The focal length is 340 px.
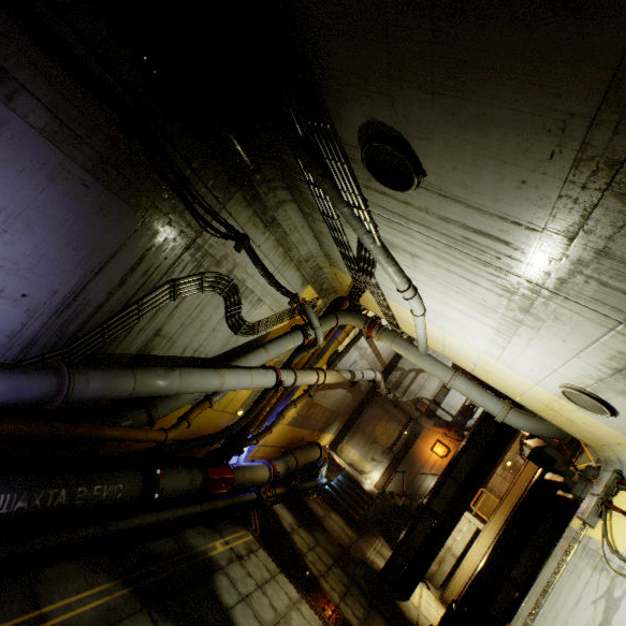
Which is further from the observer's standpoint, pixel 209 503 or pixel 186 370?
pixel 209 503

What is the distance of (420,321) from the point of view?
25.3 ft

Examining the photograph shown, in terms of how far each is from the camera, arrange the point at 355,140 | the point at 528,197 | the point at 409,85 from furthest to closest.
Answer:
1. the point at 355,140
2. the point at 528,197
3. the point at 409,85

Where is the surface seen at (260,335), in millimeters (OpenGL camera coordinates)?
(-1458, -617, -9591)

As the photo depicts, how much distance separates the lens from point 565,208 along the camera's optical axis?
298 cm

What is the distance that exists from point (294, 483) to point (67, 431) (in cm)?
1215

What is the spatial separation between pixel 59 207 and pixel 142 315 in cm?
229

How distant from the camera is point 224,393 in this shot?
28.0 feet

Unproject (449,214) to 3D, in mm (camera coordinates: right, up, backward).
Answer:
(1655, 1201, -4124)

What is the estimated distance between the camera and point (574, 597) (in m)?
6.01

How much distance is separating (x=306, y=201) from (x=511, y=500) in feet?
54.8

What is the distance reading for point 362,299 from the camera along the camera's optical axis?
34.6 feet

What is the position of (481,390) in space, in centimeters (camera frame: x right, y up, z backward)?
(467, -213, -954)

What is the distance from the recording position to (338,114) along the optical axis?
3890 mm

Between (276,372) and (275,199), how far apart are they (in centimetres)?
436

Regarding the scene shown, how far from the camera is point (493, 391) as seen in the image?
1353 centimetres

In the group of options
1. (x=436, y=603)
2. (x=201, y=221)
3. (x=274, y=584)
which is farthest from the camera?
(x=436, y=603)

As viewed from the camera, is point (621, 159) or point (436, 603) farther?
point (436, 603)

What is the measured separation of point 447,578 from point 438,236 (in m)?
19.9

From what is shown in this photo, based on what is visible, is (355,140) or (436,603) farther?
(436,603)

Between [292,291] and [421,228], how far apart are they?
17.4 ft

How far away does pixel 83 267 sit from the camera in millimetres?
5134

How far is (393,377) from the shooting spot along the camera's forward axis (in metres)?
22.0
